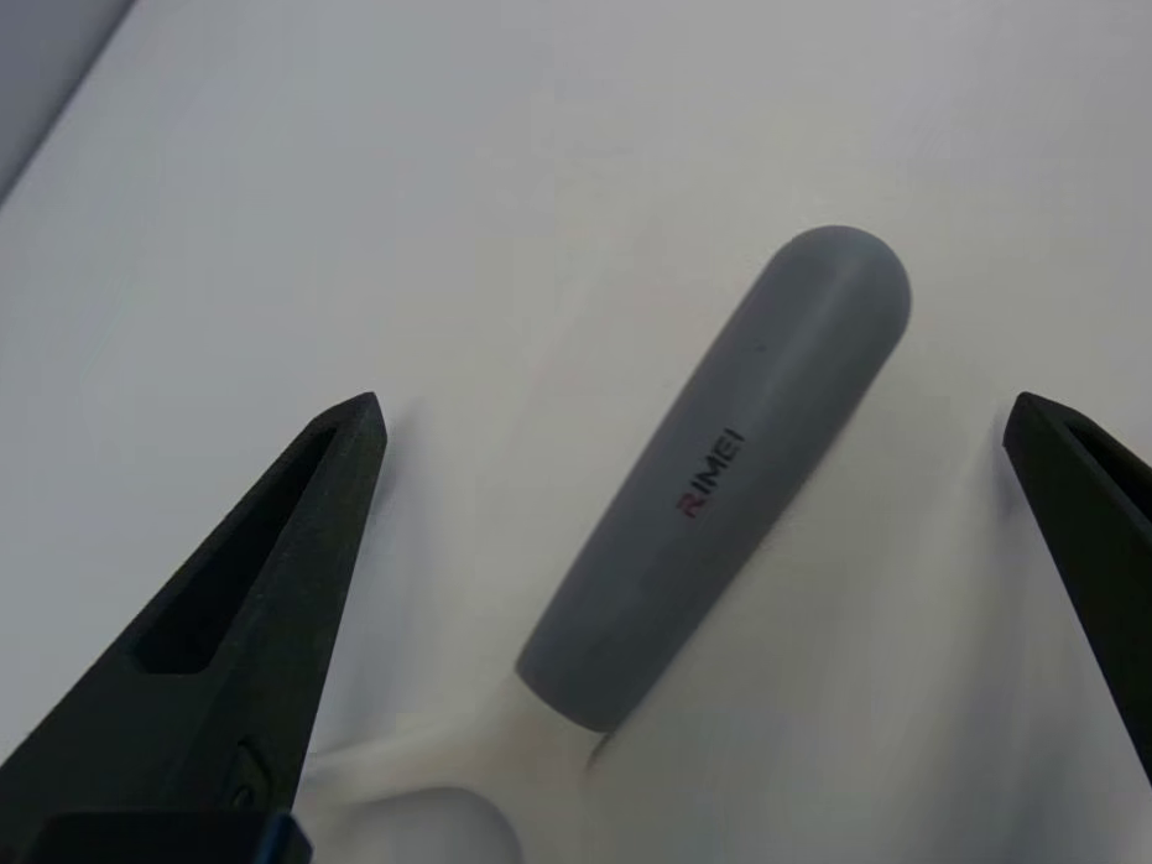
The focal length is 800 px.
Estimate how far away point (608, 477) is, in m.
0.14
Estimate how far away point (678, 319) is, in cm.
14.6
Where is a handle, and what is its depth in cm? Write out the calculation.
Location: (812, 332)
Edges: (559, 712), (875, 238)
Span in the image = sqrt((875 - 559)^2 + (712 - 238)^2) = 570 px
Actual span ≈ 8.8 cm
Distance from the camera = focal length * actual span / span in the image = 800 * 8.8 / 570 = 12.4 cm
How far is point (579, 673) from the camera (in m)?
0.12
